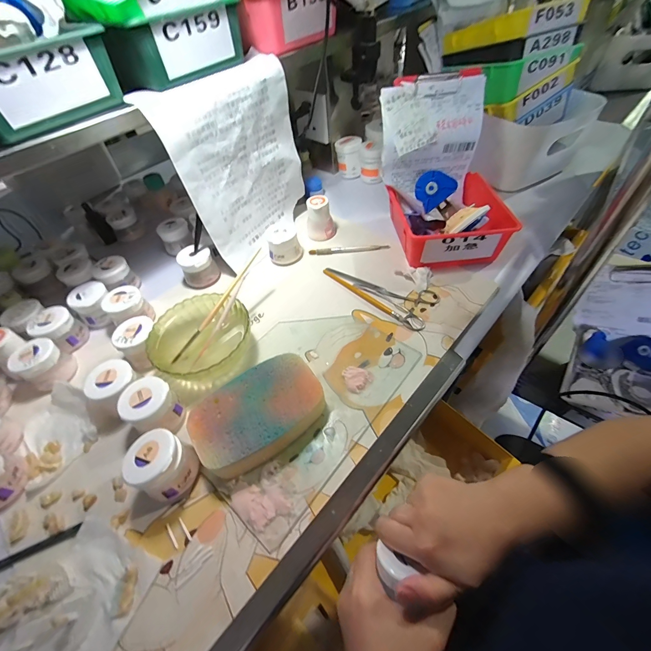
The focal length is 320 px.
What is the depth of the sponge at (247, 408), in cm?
33.7
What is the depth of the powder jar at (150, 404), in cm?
34.3
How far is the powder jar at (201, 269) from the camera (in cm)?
50.1
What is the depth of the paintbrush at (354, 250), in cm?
52.6
